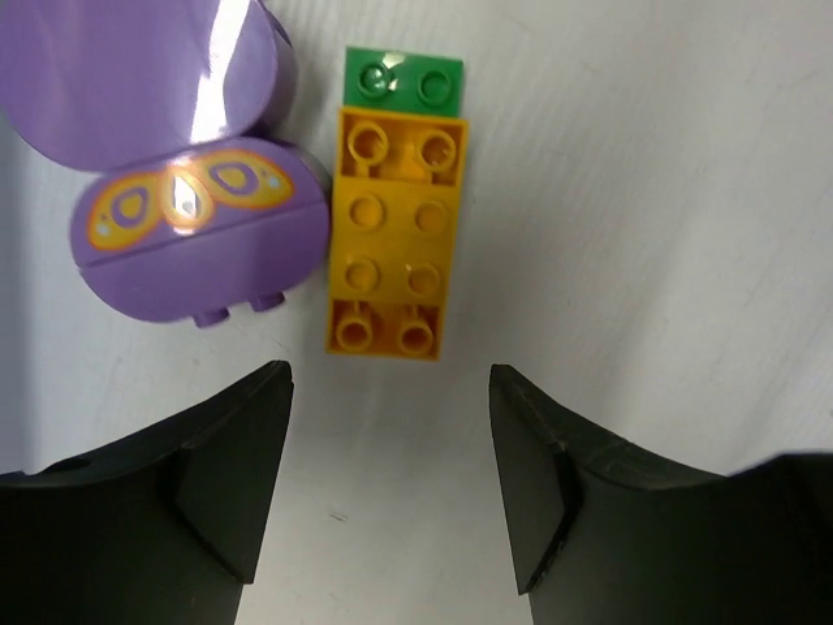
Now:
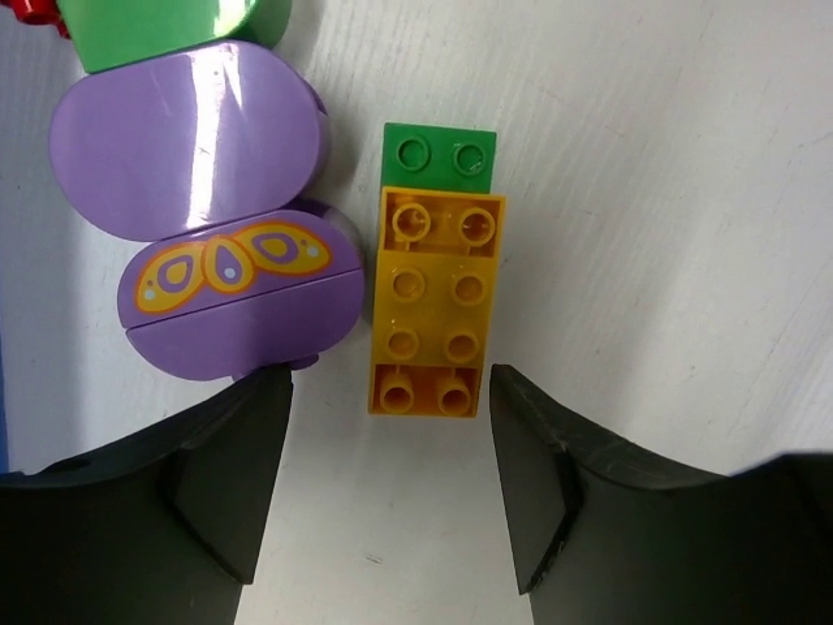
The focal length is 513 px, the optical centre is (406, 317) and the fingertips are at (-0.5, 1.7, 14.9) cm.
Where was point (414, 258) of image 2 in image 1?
[373, 184]
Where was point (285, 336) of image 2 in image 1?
[245, 274]
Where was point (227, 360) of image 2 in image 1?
[187, 300]
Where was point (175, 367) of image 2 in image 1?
[132, 308]
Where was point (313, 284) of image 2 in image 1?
[274, 218]
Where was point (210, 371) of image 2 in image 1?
[169, 312]
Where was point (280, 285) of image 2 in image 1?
[240, 219]
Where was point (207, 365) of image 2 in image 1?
[166, 305]
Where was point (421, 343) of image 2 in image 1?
[379, 276]
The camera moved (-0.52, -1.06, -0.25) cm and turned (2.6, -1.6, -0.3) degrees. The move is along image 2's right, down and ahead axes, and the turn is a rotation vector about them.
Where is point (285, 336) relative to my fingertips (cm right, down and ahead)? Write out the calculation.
In image 1: (245, 274)
Lens distortion: small
Without the rotation = (245, 274) rotated by (-2.6, 1.6, 0.3) degrees = (261, 297)
Shift in y = 297 - 336 = -39 px
Pixels from centre = 297 - 317 = -20 px
Depth = (focal length * move down - pixels from centre * move ahead) / shift = (513 * (-1.06) - (-20) * (-0.25)) / (-39) = (-543.78 - 5) / (-39) = -548.78 / (-39) = 14.1 cm
Right of the camera = (x - centre x) * depth / focal length = (285 - 406) * 14.1 / 513 = -3.3 cm
Down from the camera = (y - centre y) * depth / focal length = (336 - 317) * 14.1 / 513 = 0.5 cm
From the fingertips = (right, down, depth) - fingertips = (-3.3, 0.5, 14.1) - (-0.5, 1.7, 14.9) = (-2.8, -1.2, -0.8) cm
If I closed now, would that point be between the fingertips? maybe
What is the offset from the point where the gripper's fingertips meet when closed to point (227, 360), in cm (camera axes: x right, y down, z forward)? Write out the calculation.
In image 1: (187, 300)
Lens distortion: small
Without the rotation = (187, 300) rotated by (-2.6, 1.6, 0.3) degrees = (204, 322)
Shift in y = 322 - 360 = -38 px
Pixels from centre = 322 - 317 = 5 px
Depth = (focal length * move down - pixels from centre * move ahead) / shift = (513 * (-1.06) - 5 * (-0.25)) / (-38) = (-543.78 - (-1.25)) / (-38) = -542.53 / (-38) = 14.3 cm
Right of the camera = (x - centre x) * depth / focal length = (227 - 406) * 14.3 / 513 = -5.0 cm
Down from the camera = (y - centre y) * depth / focal length = (360 - 317) * 14.3 / 513 = 1.2 cm
From the fingertips = (right, down, depth) - fingertips = (-5.0, 1.2, 14.3) - (-0.5, 1.7, 14.9) = (-4.5, -0.5, -0.6) cm
If I closed now, would that point be between the fingertips? maybe
